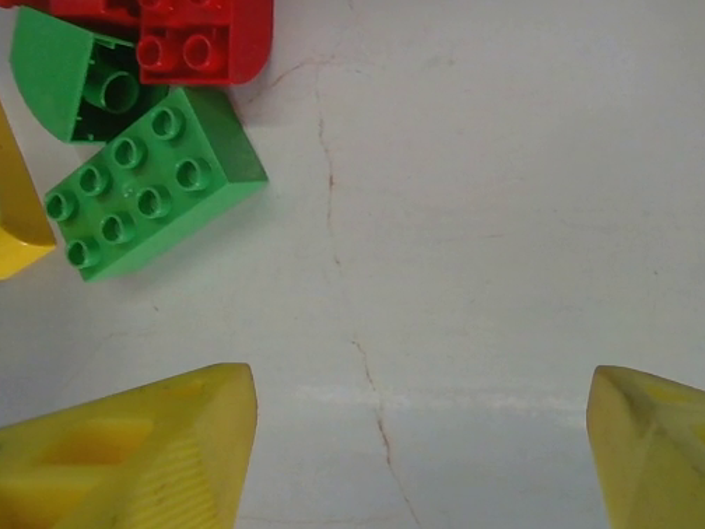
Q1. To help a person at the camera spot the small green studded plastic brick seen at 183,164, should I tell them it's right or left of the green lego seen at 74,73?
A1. right

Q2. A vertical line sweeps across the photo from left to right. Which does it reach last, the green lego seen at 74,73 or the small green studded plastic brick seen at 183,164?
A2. the small green studded plastic brick

